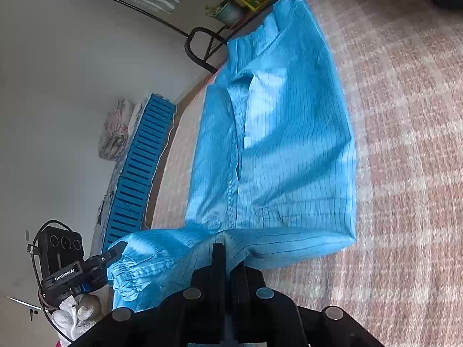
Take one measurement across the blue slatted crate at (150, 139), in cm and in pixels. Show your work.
Real span: about 28.4 cm
Edge pixels: (121, 170), (152, 179)
Span in pixels = sqrt((152 - 121)^2 + (179 - 170)^2) = 32 px
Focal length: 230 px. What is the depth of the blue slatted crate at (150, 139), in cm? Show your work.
Distance = focal length * real span / span in pixels = 230 * 28.4 / 32 = 204.1 cm
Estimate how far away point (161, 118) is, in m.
2.08
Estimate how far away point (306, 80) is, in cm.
25.5
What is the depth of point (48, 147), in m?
2.17
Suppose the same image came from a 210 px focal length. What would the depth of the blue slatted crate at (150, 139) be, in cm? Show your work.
Distance = focal length * real span / span in pixels = 210 * 28.4 / 32 = 186.4 cm
